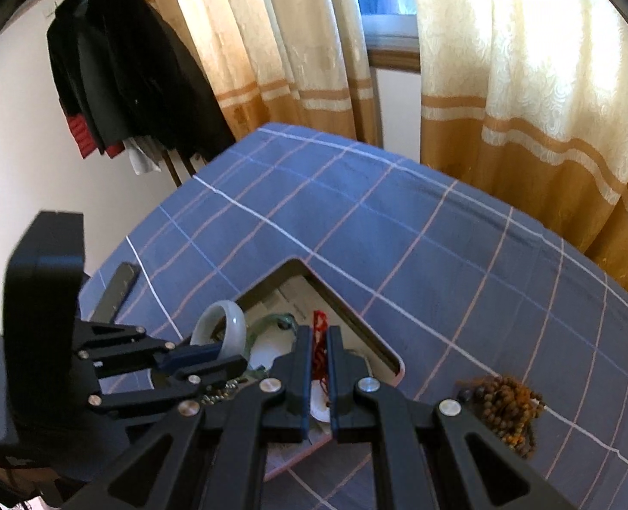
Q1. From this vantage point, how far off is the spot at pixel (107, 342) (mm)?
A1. 124

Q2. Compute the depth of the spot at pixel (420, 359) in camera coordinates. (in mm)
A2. 210

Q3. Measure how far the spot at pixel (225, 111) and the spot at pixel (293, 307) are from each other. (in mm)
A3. 1006

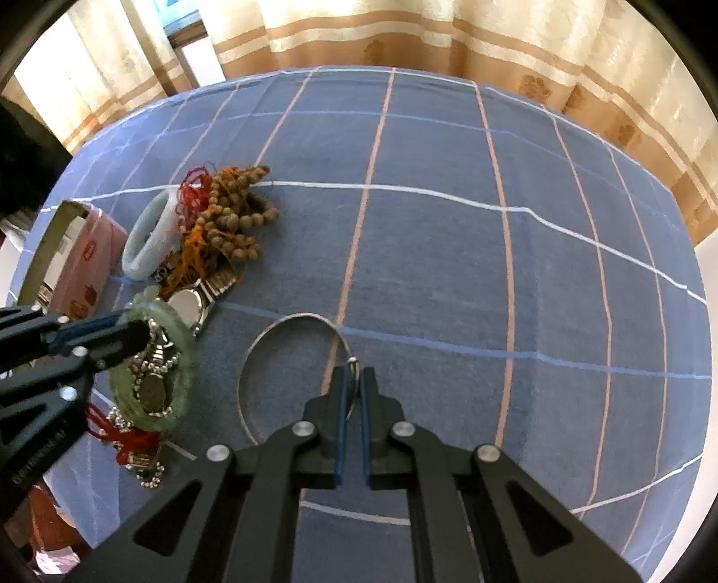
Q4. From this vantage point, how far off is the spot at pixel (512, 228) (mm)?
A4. 144

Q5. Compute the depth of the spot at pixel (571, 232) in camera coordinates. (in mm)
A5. 142

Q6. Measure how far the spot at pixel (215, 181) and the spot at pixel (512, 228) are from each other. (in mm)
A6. 184

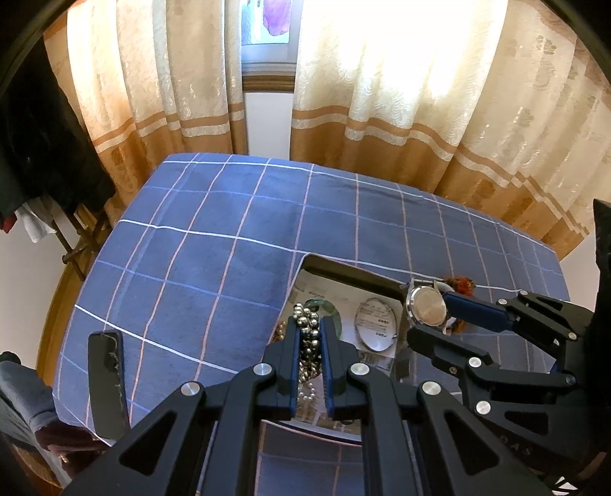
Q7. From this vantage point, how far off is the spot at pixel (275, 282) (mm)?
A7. 309

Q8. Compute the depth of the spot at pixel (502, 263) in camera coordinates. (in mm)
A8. 370

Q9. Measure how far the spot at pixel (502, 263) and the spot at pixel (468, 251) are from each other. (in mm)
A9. 105

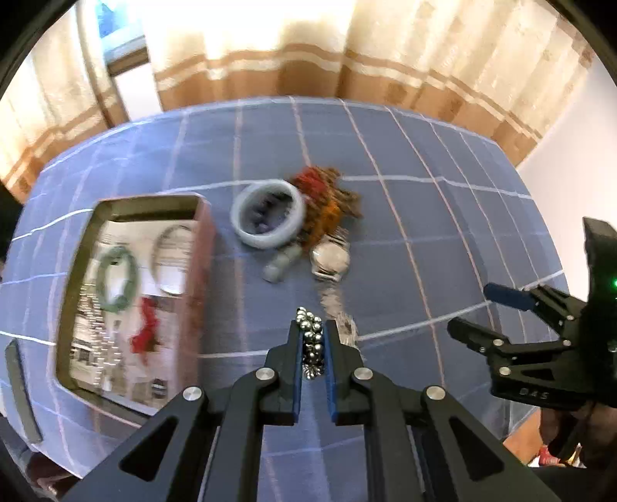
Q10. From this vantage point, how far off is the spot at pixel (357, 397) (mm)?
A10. 71

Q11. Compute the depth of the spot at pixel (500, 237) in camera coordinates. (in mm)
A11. 277

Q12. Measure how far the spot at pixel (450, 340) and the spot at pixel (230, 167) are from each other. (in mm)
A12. 317

